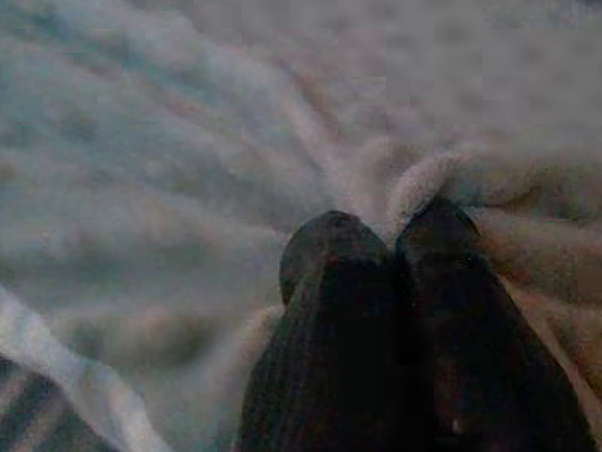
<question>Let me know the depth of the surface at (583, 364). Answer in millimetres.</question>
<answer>94 millimetres</answer>
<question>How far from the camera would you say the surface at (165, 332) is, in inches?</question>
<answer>3.8 inches</answer>
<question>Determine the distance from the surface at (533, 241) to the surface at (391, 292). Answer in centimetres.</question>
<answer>4.8 centimetres</answer>
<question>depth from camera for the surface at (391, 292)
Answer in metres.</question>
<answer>0.069 metres</answer>
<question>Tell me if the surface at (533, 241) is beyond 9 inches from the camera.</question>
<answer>no</answer>
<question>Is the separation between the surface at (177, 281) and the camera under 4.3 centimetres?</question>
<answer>no</answer>
